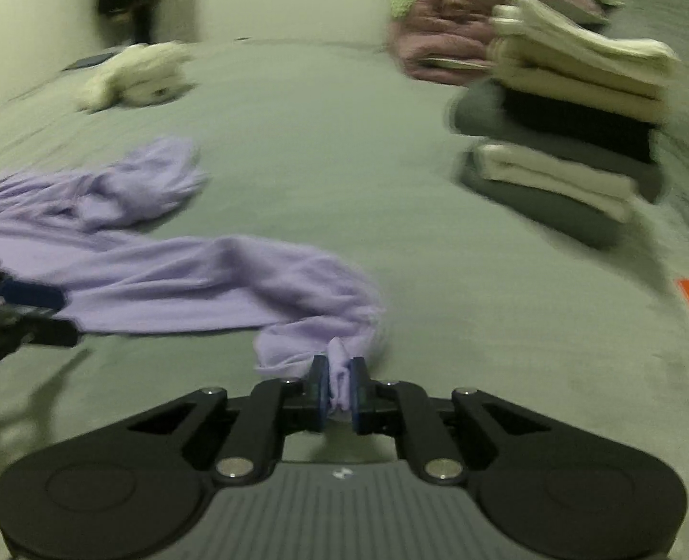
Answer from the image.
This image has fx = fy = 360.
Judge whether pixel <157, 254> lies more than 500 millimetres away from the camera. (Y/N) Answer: N
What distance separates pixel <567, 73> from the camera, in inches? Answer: about 9.5 inches
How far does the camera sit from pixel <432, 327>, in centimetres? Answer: about 21.6 centimetres
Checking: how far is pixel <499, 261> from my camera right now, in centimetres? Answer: about 27.3 centimetres
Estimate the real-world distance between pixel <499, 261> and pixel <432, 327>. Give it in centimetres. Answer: about 10.3 centimetres
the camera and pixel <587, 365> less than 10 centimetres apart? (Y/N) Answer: N
